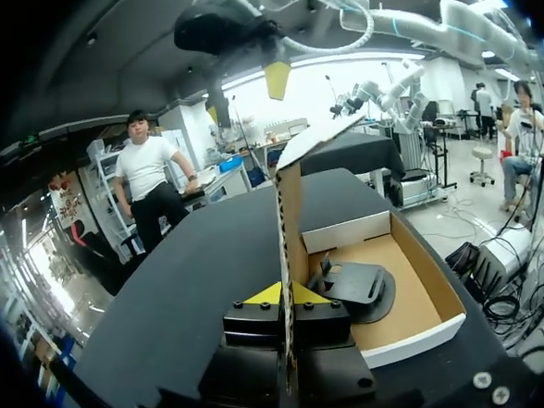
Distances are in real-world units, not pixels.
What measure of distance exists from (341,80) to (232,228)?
4591mm

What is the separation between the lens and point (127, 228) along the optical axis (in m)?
2.25

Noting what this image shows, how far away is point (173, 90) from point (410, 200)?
16.605ft

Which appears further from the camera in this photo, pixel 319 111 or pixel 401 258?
pixel 319 111

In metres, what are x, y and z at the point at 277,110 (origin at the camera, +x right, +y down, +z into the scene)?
(0.088, -2.185, 4.192)

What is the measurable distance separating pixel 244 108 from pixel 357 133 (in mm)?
3500

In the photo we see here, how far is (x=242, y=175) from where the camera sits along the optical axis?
7.871 feet

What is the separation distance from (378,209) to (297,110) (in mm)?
4339

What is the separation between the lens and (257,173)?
4.05 m

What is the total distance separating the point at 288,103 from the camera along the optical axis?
4.08 metres

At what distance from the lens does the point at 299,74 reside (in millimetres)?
3756

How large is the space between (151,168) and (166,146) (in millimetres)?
237

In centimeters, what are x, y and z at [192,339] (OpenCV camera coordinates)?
(-11.5, 18.4, 20.7)

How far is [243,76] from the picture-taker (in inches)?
149.62

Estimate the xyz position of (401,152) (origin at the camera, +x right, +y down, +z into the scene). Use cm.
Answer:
(130.4, -55.6, 163.3)

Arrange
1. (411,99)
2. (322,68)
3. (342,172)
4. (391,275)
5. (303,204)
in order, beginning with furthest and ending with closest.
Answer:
1. (322,68)
2. (411,99)
3. (342,172)
4. (303,204)
5. (391,275)

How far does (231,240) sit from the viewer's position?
450 mm

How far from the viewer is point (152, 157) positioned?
4.351ft

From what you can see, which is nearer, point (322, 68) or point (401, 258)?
point (401, 258)

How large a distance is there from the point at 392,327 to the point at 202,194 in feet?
4.62

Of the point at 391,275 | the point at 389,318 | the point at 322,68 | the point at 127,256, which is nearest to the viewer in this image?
the point at 389,318

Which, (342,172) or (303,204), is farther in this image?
(342,172)

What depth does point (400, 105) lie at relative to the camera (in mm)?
1468
